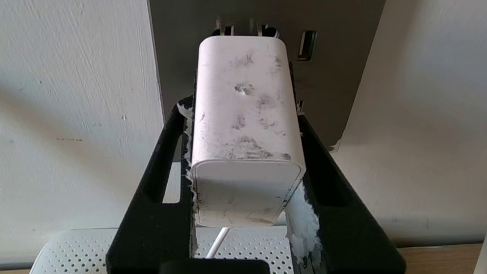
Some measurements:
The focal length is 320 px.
A ruler laid along the small white cube-shaped adapter at (247, 171) would read about 64mm.
The small white cube-shaped adapter at (247, 171) measures 29mm across.
In this photo, of the small white cube-shaped adapter at (247, 171) and the dark-grey square wall socket plate at (326, 0), the more distant one is the dark-grey square wall socket plate.
